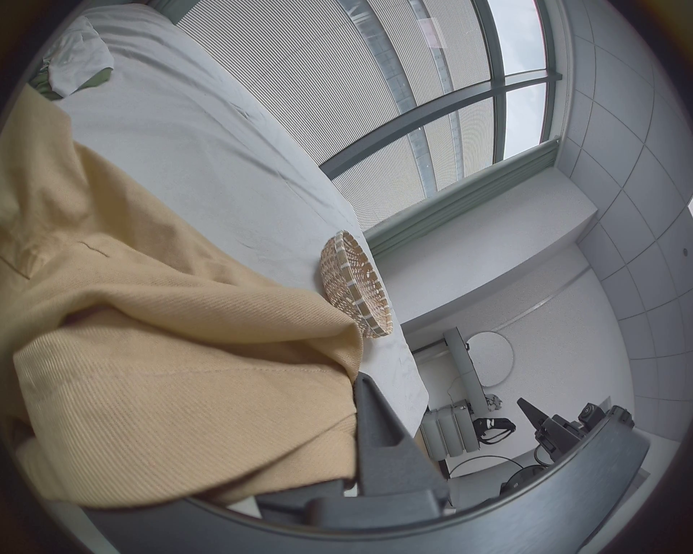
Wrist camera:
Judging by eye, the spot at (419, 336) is 7.3 ft from the camera.
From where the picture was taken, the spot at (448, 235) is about 5.8 ft away.
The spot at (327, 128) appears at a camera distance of 3.4 ft.
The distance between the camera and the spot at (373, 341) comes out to 1.6 ft.
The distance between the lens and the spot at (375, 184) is 4.6 ft.
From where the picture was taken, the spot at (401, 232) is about 5.8 ft away.
